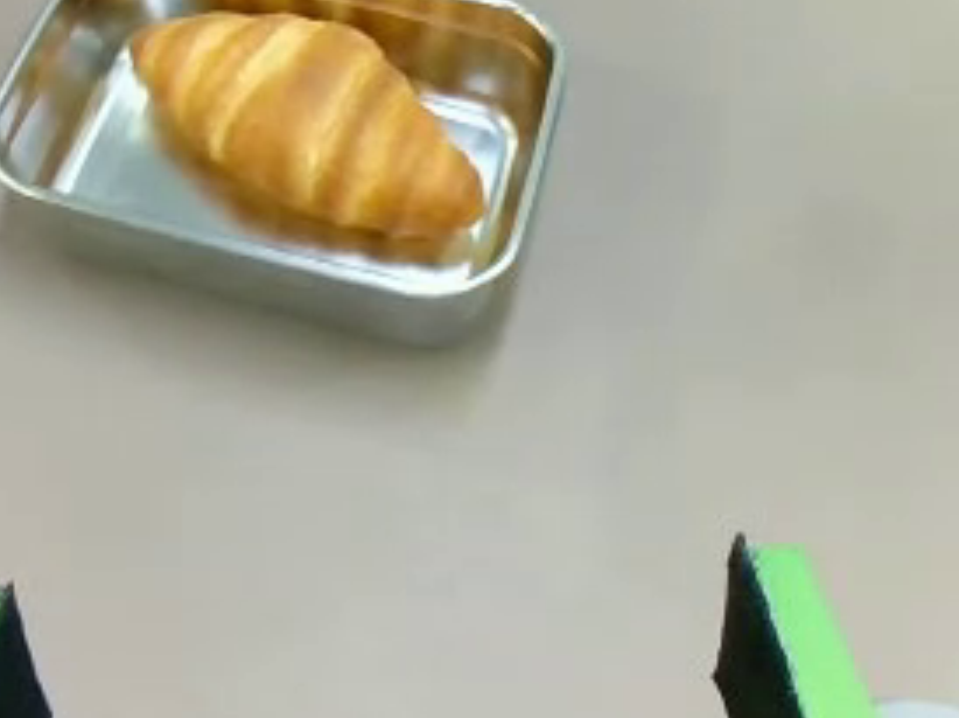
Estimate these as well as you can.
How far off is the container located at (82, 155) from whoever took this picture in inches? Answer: 18.7 inches
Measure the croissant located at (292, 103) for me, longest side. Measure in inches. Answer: 5.5 inches
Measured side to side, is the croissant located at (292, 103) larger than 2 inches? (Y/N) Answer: Y
